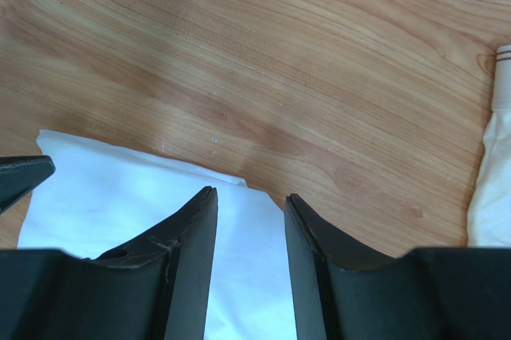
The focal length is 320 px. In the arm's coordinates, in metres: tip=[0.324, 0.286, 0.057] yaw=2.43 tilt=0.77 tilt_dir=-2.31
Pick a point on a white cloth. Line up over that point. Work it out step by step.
White cloth: at (116, 188)
Going straight down, the gripper lands at: (250, 183)
Error right in the picture ≈ -0.082 m
Error up in the picture ≈ -0.002 m
Picture right, in the arm's axes = (cos(yaw), sin(yaw)) = (cos(2.43), sin(2.43)) = (-0.757, 0.653)
Picture up, in the arm's axes = (-sin(yaw), cos(yaw)) = (-0.653, -0.757)
Move = error right * picture right + error up * picture up = -0.082 * (-0.757, 0.653) + (-0.002) * (-0.653, -0.757) = (0.063, -0.052) m
New position = tip + move = (0.324, 0.286) + (0.063, -0.052) = (0.387, 0.234) m
Length of the move = sqrt(0.063^2 + (-0.052)^2) = 0.082 m
Already lined up (within 0.02 m)? 0.082 >= 0.02, so no
